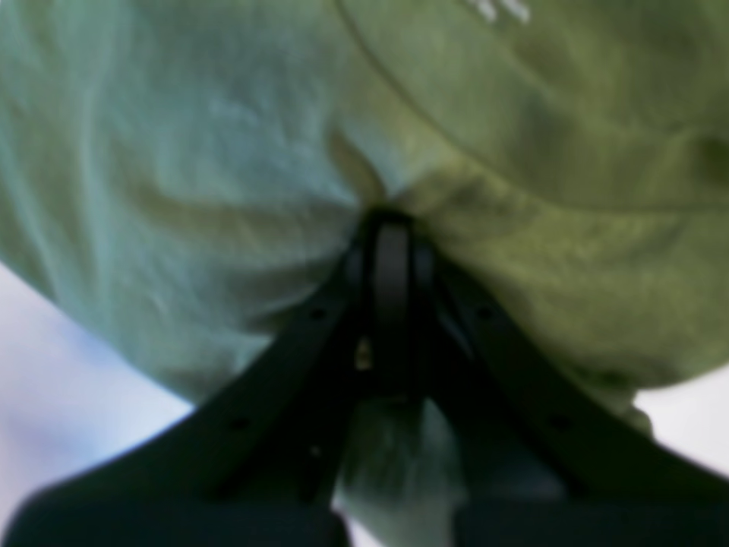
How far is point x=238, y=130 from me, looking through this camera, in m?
0.115 m

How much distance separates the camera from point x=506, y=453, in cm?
6.3 cm

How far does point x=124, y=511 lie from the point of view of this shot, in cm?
3.9 cm

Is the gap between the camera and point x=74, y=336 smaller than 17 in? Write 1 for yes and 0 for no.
1

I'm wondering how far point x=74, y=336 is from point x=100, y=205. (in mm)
74 mm

